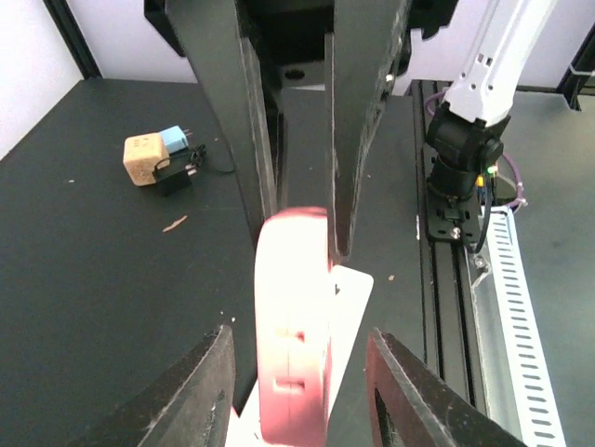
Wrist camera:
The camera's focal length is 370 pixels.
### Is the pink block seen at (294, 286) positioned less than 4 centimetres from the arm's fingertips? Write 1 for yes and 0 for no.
1

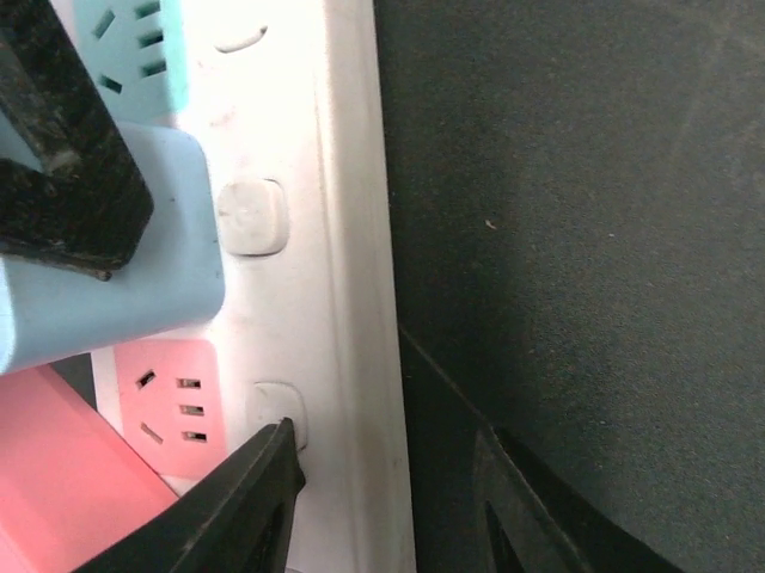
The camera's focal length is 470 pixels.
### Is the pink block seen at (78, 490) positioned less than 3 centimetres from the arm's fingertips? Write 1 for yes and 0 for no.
0

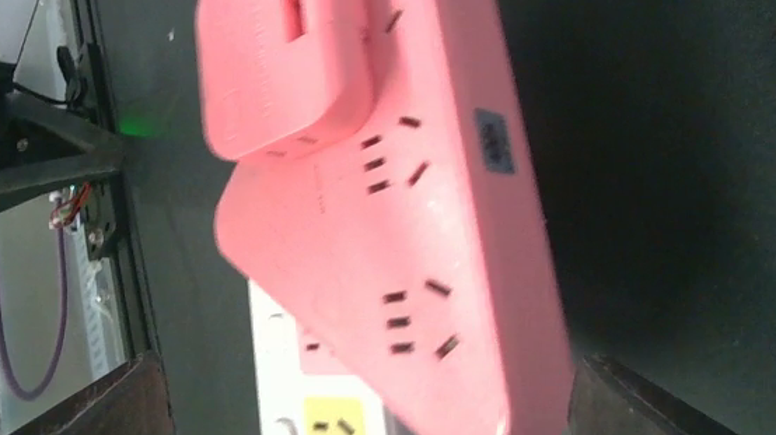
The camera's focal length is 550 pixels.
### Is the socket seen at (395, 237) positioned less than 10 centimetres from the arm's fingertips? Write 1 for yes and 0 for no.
1

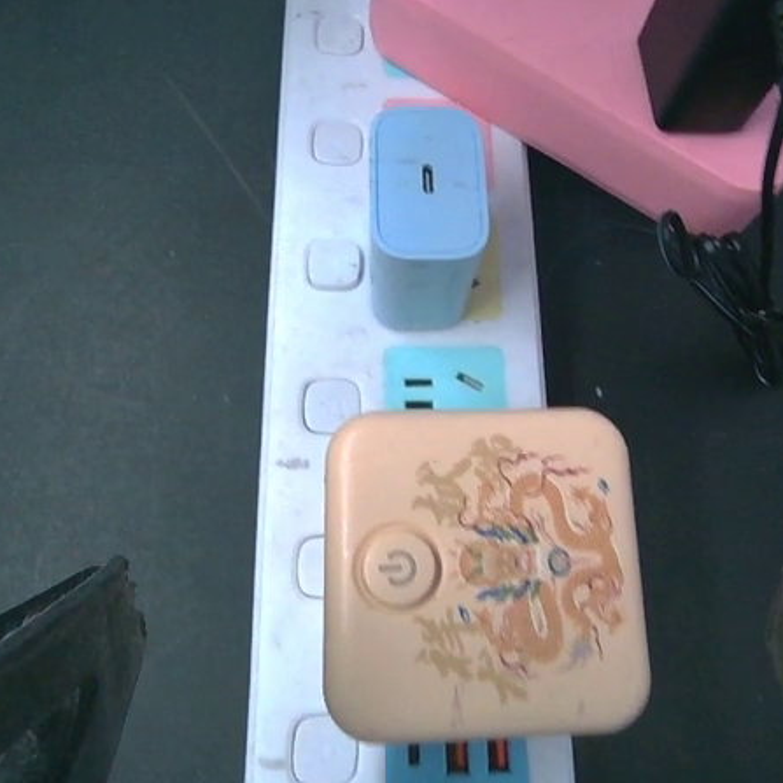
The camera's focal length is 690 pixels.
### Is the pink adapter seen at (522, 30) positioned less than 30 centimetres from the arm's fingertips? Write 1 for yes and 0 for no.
1

